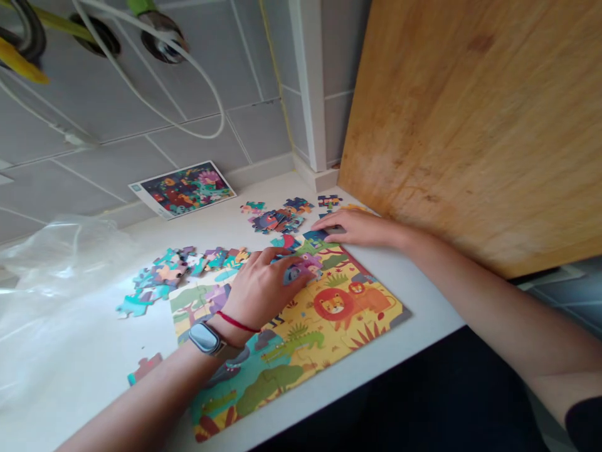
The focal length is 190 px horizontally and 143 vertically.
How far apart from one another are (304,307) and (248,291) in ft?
0.339

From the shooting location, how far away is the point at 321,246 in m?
0.365

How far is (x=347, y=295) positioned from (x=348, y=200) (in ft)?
0.838

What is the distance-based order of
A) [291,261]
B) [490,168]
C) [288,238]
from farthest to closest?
[288,238] > [291,261] > [490,168]

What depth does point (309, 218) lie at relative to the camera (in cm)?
41.3

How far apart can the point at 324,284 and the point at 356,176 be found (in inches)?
10.93

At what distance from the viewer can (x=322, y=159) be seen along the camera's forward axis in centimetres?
39.8

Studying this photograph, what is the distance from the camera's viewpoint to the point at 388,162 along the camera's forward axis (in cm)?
30.2

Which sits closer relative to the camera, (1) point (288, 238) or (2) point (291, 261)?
(2) point (291, 261)

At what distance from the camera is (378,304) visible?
28.8 centimetres

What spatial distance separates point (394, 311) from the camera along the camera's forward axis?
28.2 cm

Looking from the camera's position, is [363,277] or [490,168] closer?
[490,168]

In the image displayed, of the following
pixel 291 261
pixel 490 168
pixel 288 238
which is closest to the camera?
pixel 490 168

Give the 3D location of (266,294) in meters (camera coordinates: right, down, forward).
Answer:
(-0.043, 0.114, 0.251)

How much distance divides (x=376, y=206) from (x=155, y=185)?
467 millimetres

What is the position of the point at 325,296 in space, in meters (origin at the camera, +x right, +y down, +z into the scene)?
(0.038, 0.144, 0.307)

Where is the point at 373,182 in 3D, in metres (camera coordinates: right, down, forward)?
(0.134, -0.108, 0.355)

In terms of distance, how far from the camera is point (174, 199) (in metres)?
0.438

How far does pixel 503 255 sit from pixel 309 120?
1.221 feet

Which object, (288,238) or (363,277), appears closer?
(363,277)

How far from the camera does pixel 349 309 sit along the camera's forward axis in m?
0.292

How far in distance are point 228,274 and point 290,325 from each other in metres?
0.152

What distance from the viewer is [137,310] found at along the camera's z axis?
13.46 inches
